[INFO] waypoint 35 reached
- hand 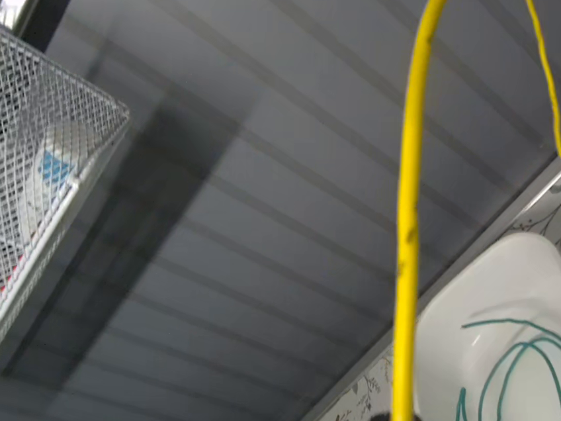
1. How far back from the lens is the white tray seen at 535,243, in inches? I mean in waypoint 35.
12.2
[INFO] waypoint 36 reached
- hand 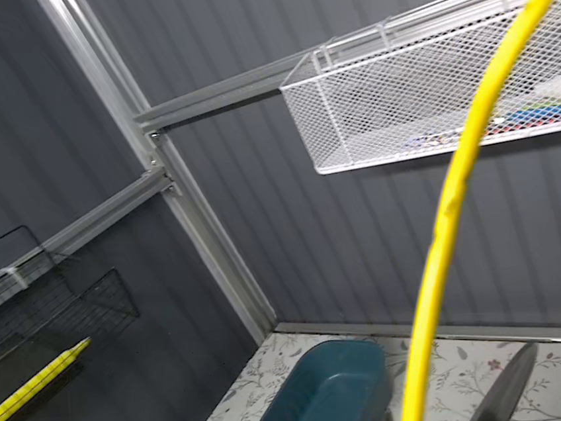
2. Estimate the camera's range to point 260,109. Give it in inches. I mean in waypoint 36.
28.4
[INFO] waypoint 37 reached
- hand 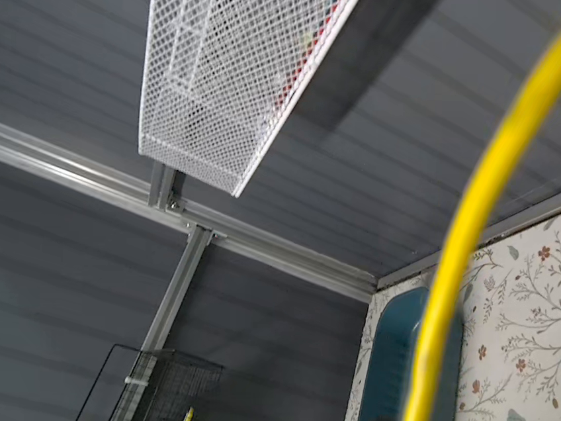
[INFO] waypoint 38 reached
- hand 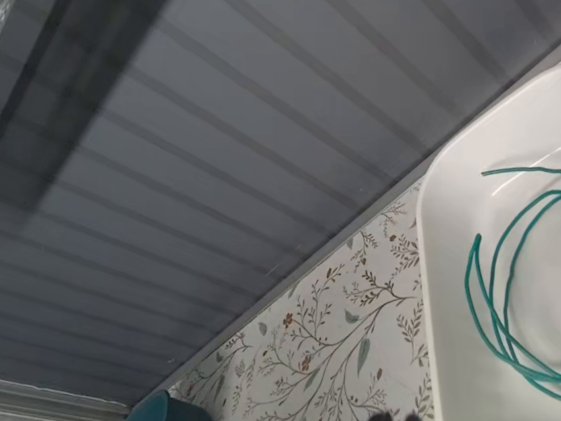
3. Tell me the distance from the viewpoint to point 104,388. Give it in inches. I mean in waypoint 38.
35.8
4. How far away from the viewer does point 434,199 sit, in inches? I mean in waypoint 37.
25.2
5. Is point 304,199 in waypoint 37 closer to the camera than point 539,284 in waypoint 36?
no
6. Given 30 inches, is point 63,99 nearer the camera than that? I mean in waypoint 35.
yes
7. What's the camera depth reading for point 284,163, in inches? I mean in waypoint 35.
17.7
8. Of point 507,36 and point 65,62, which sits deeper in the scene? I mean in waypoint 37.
point 65,62
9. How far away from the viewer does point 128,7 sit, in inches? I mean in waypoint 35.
15.1
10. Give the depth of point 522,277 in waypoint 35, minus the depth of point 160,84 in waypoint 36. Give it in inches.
-18.9
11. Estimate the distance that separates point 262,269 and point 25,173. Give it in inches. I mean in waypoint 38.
11.0
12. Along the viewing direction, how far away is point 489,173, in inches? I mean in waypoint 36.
21.3
